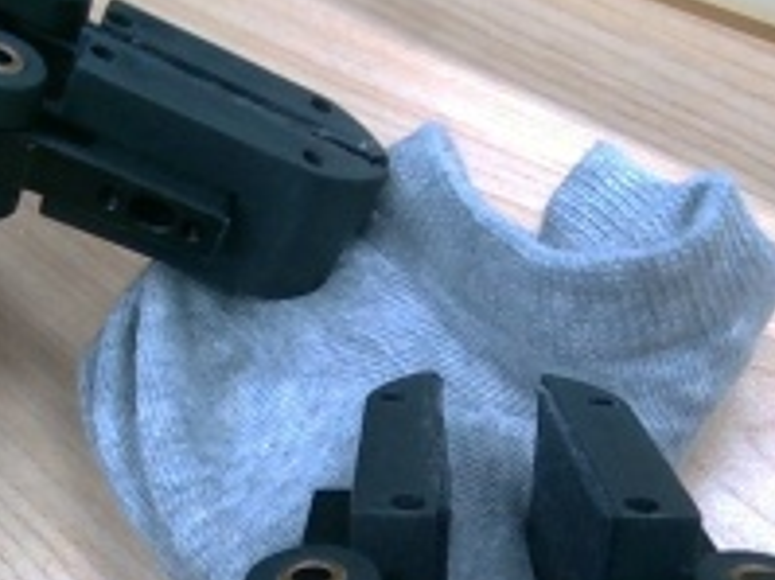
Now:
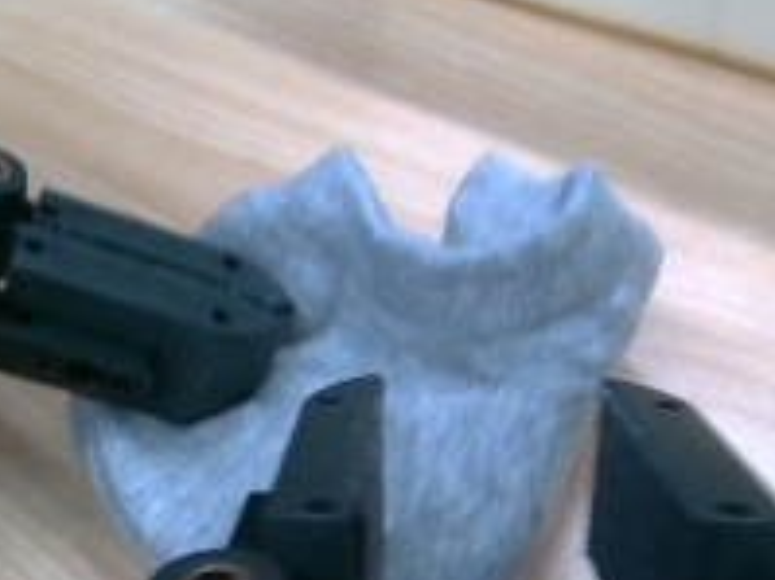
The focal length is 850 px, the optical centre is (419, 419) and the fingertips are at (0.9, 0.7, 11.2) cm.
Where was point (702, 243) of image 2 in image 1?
out of view
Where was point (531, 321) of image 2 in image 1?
[631, 348]
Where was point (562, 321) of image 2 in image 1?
[666, 352]
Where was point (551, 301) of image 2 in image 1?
[657, 329]
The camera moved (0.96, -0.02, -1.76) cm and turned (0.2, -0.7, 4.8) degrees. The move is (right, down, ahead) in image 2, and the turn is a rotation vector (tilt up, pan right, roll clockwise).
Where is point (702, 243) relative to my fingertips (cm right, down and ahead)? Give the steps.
In image 1: out of view, so can't triangulate
Depth by eye ≈ 16.0 cm
Right of the camera = (x − centre x) × depth ÷ focal length = (702 − 419) × 16.0 ÷ 850 = 5.3 cm
Down from the camera = (y − centre y) × depth ÷ focal length = (243 − 419) × 16.0 ÷ 850 = -3.3 cm
From the fingertips = (right, down, depth) − fingertips = (5.3, -3.3, 16.0) − (0.9, 0.7, 11.2) = (4.4, -4.0, 4.8) cm
Would closing now pinch that exact spot? no
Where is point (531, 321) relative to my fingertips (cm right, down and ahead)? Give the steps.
In image 1: (631, 348)
Lens distortion: small
Corrected for the turn = (631, 348) rotated by (-0.2, 0.7, -4.8) degrees = (635, 333)
Shift in x = 635 − 531 = 104 px
Pixels from centre = 635 − 419 = 216 px
Depth = (focal length × move right − pixels from centre × move ahead) ÷ shift = (850 × 0.96 − 216 × (-1.76)) ÷ 104 = (816 − (-380.16)) ÷ 104 = 1196.16 ÷ 104 = 11.5 cm
Right of the camera = (x − centre x) × depth ÷ focal length = (531 − 419) × 11.5 ÷ 850 = 1.5 cm
Down from the camera = (y − centre y) × depth ÷ focal length = (321 − 419) × 11.5 ÷ 850 = -1.3 cm
From the fingertips = (right, down, depth) − fingertips = (1.5, -1.3, 11.5) − (0.9, 0.7, 11.2) = (0.6, -2.0, 0.3) cm
Would closing now pinch that exact spot? no
